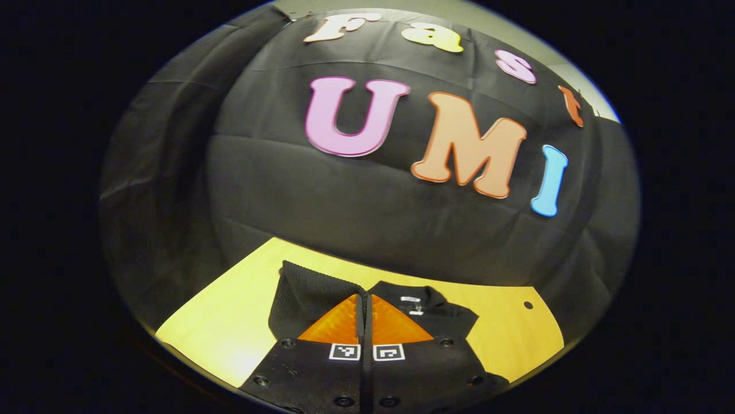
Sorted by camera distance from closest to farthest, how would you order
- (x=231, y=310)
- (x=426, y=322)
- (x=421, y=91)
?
(x=231, y=310) → (x=426, y=322) → (x=421, y=91)

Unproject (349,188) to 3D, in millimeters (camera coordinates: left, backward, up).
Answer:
(49, -531, 69)

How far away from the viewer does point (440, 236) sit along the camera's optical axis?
0.525 metres

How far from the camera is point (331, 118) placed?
48.7 cm

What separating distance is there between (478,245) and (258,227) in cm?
78.9

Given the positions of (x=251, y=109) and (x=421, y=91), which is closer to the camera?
(x=421, y=91)

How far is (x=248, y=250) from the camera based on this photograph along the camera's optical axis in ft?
2.113

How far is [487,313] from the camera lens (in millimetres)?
379

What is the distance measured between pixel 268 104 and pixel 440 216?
74.1 cm

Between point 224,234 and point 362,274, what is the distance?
65.0cm

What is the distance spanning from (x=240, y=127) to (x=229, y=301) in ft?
2.186

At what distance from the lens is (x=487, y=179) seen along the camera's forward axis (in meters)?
0.450

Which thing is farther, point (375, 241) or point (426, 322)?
point (375, 241)

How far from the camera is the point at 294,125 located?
0.504 meters

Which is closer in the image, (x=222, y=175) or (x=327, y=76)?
(x=327, y=76)

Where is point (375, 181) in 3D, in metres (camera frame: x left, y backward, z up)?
(-0.025, -0.515, 0.091)

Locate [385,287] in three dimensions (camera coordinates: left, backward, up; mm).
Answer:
(-50, -434, -230)

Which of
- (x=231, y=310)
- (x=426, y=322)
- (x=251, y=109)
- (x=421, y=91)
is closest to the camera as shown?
(x=231, y=310)

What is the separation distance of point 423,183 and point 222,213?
794mm

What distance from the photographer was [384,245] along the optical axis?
0.562m

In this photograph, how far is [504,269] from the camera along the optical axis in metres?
0.510

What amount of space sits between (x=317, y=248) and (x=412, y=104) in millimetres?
602

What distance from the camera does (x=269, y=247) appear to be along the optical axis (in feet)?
1.584
